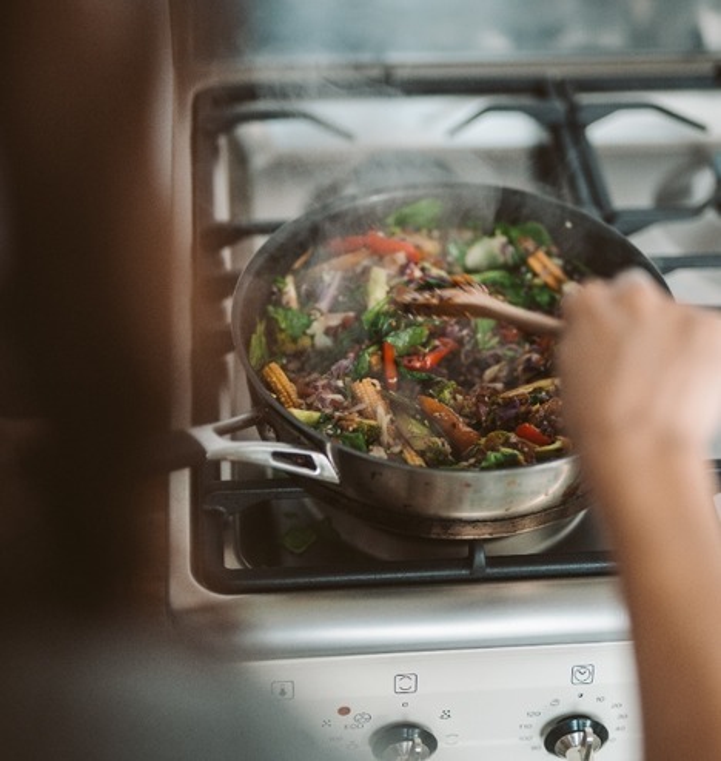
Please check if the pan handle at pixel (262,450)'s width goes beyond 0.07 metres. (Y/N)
N
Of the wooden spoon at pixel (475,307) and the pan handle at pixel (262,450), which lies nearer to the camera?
the pan handle
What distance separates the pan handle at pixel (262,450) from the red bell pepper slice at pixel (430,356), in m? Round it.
0.18 metres
